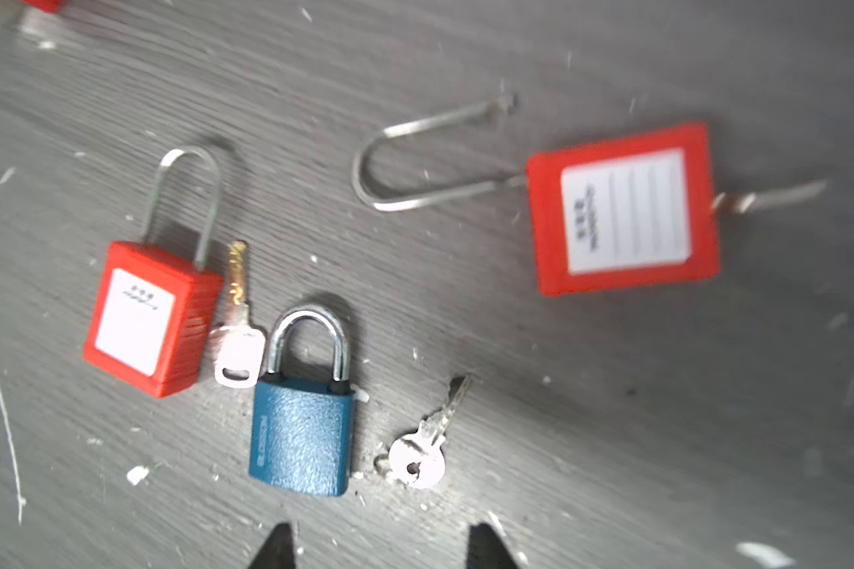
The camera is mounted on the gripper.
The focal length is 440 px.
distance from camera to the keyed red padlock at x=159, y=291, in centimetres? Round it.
16
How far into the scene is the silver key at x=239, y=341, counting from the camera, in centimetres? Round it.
17
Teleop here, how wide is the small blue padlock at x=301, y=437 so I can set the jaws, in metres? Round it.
0.04
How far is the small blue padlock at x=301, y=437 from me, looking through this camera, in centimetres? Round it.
16
